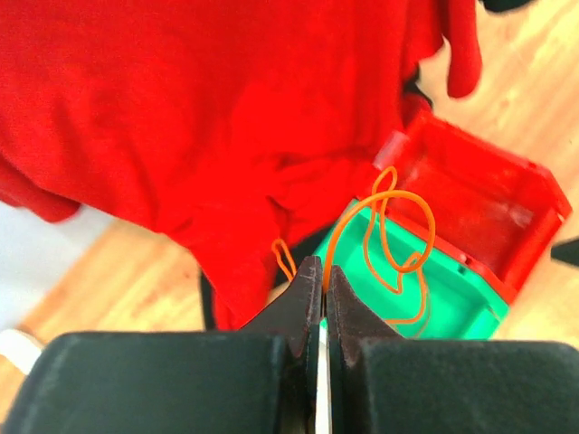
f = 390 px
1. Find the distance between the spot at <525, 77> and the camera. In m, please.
Close to 0.456 meters.
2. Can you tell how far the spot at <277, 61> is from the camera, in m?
The depth is 0.350 meters.
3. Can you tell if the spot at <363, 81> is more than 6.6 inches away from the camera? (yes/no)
yes
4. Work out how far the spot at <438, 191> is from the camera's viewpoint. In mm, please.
Around 444 millimeters.
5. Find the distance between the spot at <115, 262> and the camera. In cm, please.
Approximately 55.7 centimeters.
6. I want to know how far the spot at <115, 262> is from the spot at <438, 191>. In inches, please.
About 17.2 inches, straight-line.
